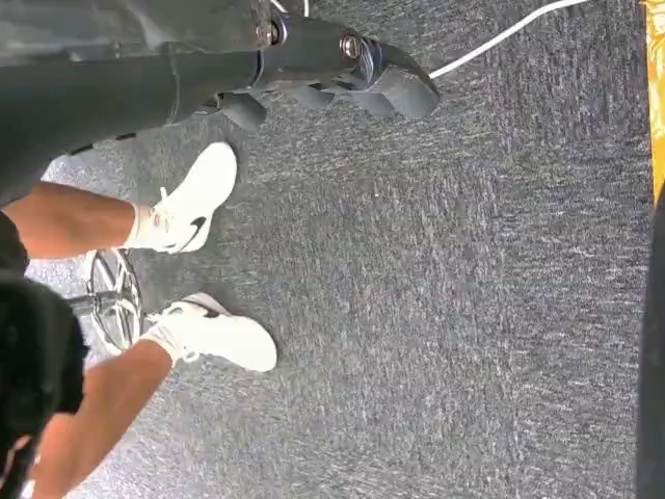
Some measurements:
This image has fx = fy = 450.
(1) What's the z-distance of the grey carpet @ (x=464, y=290) from the camera?
Solution: ~0.711 metres.
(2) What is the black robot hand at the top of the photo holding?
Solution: It doesn't appear to be holding anything.
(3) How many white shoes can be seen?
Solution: There are two white shoes.
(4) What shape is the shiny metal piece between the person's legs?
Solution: It is a round ring with spokes, like a wheel.
